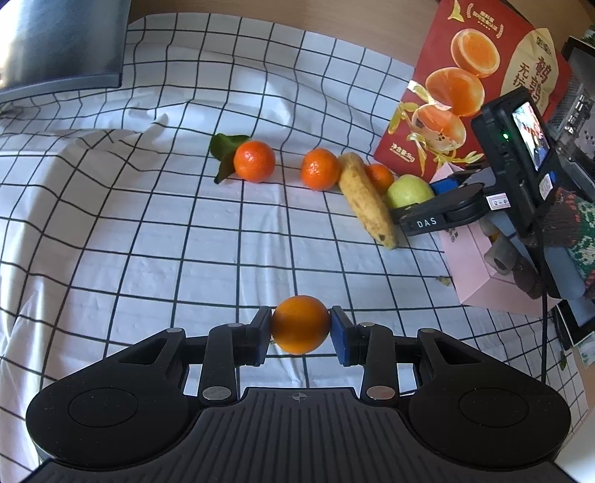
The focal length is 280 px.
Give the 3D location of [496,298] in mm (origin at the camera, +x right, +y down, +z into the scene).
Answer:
(226, 60, 255)

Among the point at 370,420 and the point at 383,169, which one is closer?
the point at 370,420

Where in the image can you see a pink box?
(479, 260)

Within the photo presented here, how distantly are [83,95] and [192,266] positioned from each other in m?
0.331

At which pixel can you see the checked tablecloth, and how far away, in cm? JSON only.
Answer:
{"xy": [148, 230], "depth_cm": 22.3}

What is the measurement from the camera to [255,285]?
0.219m

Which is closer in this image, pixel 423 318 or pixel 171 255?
pixel 171 255

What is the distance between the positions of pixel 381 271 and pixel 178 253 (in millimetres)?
189

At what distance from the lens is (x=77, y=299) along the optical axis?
16.2 cm

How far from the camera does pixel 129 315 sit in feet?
0.560

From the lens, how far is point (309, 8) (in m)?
0.285

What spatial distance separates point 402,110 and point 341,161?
144mm

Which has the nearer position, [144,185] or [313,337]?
[313,337]

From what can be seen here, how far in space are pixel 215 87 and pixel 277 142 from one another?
116 mm

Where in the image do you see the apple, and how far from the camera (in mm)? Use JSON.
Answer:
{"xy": [409, 191], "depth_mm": 290}

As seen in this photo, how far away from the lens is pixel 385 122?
0.424 m

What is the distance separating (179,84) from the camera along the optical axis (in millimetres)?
306

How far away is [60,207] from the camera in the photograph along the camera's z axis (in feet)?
0.606

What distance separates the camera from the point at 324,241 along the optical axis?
0.272 meters

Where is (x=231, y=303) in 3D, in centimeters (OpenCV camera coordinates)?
(-5.0, 4.4, 20.3)
